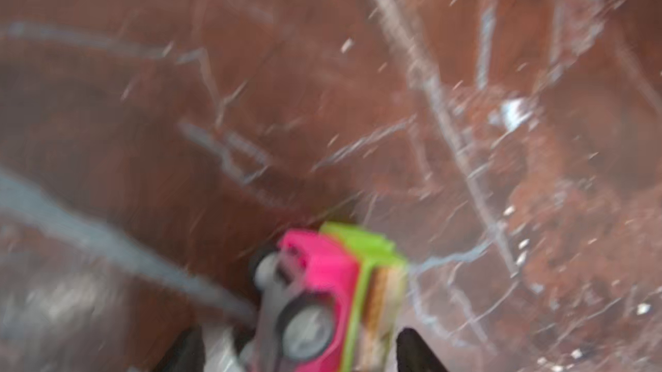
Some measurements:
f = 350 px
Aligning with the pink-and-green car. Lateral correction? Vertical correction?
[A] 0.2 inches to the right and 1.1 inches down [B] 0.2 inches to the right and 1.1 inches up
[B]
